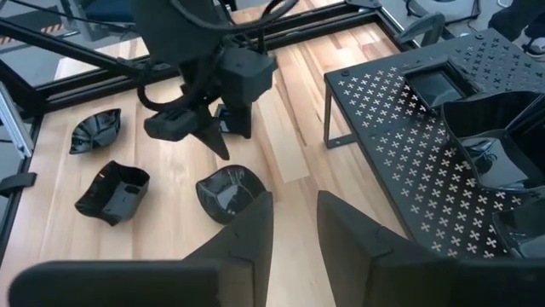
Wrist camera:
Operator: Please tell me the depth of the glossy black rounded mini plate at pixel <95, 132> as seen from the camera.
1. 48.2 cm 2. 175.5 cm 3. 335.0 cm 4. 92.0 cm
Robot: 1
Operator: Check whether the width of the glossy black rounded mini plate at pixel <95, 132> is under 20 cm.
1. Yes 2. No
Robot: 1
